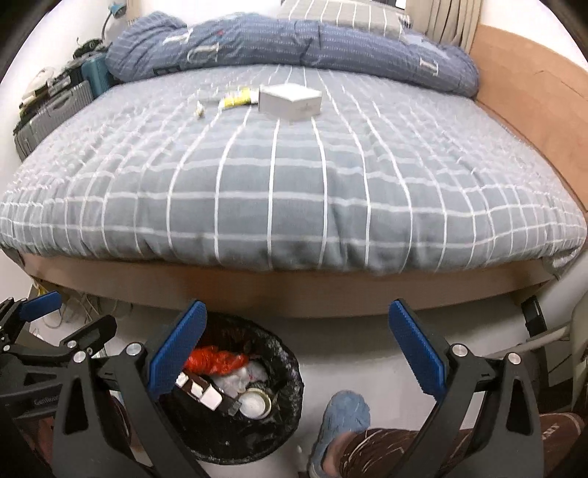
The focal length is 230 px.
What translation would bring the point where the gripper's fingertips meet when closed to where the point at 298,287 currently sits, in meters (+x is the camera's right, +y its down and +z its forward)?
(-0.002, 0.026, 0.162)

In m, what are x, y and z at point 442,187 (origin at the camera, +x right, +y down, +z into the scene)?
(0.172, -0.063, 0.228)

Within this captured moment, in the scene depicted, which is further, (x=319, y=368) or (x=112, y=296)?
(x=319, y=368)

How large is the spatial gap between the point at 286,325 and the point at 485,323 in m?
0.777

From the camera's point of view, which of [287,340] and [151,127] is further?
[287,340]

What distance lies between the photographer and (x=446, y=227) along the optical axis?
0.695 feet

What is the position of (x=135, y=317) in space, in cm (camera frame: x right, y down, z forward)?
(-54.2, 25.9, 57.4)

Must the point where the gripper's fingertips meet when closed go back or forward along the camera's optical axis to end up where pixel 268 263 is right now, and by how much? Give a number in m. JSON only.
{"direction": "forward", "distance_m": 0.082}

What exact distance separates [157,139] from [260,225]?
0.715 feet

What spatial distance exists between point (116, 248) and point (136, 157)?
0.377 ft

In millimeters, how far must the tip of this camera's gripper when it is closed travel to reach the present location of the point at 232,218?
102

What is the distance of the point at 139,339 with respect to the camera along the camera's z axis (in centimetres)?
53.3

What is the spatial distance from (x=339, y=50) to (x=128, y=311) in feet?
4.016

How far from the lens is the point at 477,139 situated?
373 mm

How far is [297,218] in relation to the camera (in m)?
0.196

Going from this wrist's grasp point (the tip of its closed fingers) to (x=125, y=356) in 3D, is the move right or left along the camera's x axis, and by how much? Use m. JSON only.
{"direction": "left", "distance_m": 0.063}

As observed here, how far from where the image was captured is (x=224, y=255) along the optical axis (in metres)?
0.201

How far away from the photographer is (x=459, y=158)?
288 millimetres

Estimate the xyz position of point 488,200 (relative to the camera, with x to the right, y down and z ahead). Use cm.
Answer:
(26.0, -5.4, 22.8)

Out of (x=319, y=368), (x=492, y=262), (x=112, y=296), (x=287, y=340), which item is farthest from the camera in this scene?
(x=287, y=340)

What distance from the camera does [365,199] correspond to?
0.206m

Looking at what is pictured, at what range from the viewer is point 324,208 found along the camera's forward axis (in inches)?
7.88

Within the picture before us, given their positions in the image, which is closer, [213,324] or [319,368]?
[213,324]

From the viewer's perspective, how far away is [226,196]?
192 mm

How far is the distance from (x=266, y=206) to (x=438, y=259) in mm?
193

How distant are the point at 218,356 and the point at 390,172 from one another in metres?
0.469

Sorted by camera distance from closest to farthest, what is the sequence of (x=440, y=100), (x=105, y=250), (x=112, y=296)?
(x=105, y=250) → (x=112, y=296) → (x=440, y=100)
